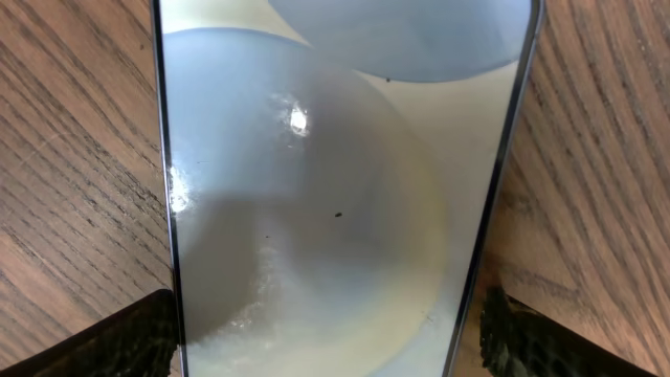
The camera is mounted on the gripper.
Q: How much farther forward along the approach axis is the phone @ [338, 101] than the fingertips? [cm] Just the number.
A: 0.9
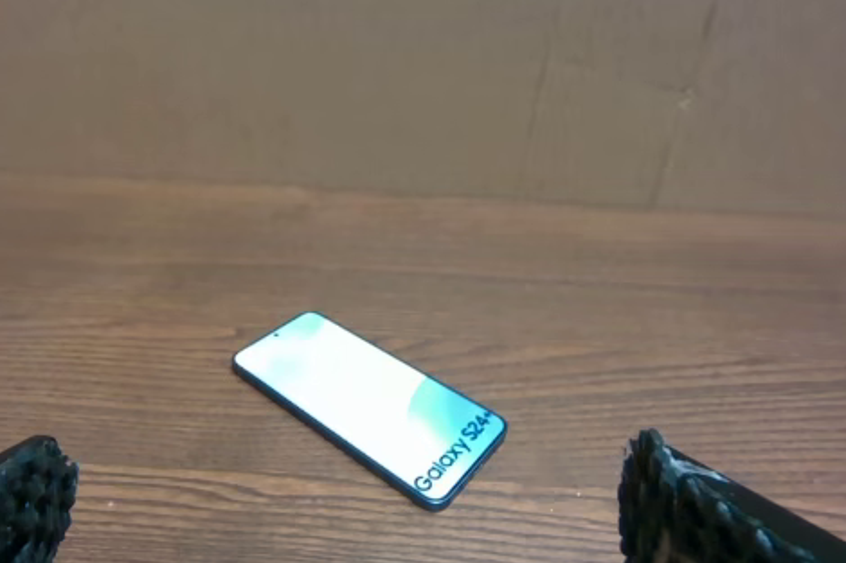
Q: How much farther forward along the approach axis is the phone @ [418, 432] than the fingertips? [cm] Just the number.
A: 17.8
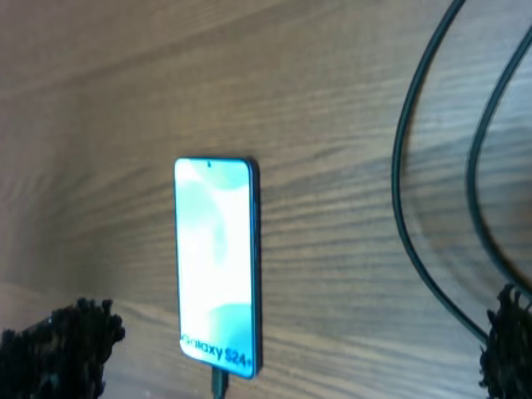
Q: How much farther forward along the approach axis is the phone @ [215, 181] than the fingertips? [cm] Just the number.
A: 18.2
